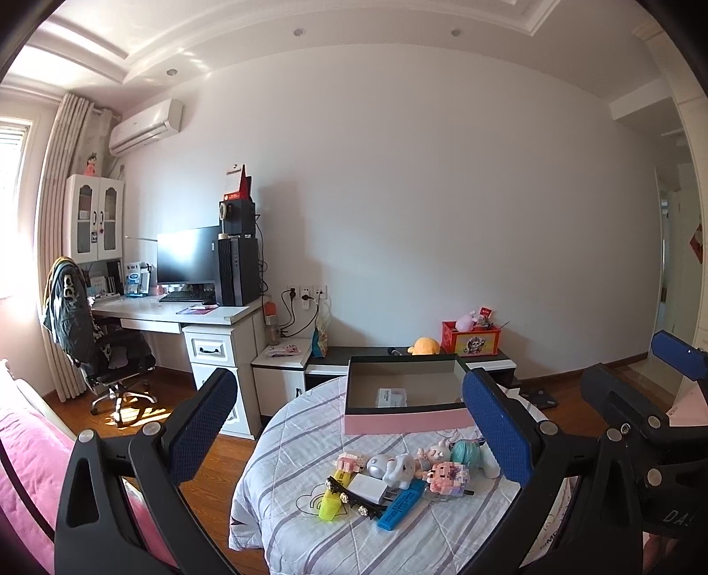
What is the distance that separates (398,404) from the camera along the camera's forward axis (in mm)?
486

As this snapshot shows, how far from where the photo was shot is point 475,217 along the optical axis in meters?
1.56

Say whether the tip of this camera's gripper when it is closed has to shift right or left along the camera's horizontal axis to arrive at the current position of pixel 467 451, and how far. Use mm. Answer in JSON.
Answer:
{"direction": "right", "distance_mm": 171}

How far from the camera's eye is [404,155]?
1538 millimetres

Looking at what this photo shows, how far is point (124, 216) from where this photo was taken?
1.74m

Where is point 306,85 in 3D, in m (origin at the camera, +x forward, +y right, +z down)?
(1.496, -0.290, -1.444)

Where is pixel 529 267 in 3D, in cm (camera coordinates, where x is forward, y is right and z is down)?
(157.2, 125.7, -15.9)

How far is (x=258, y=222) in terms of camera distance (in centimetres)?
165.7

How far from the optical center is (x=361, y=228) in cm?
162.3

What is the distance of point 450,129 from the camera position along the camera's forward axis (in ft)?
4.87

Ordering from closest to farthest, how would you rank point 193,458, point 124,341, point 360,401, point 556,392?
point 193,458 → point 360,401 → point 124,341 → point 556,392

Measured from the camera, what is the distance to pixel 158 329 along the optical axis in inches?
48.05

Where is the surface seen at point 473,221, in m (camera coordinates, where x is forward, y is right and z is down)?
(1.566, 0.799, -0.439)

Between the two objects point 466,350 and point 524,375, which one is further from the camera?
point 524,375

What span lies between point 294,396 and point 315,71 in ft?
7.07

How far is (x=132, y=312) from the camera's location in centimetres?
125.2

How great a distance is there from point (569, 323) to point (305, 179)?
2219 millimetres

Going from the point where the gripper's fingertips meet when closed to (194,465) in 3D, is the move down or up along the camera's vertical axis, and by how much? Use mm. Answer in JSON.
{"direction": "down", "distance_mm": 22}

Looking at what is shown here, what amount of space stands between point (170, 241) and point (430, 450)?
1.89 m

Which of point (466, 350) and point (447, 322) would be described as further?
point (447, 322)

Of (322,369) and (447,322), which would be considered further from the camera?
(447,322)

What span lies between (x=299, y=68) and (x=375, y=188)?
1.13 m

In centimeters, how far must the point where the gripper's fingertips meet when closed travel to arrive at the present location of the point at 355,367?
56.0

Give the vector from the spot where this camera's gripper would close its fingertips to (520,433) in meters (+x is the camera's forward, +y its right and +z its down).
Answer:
(-0.070, 0.052, 0.008)

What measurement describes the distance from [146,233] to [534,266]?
116.31 inches

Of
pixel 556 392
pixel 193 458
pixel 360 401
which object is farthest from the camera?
pixel 556 392

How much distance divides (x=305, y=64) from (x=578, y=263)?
2534 mm
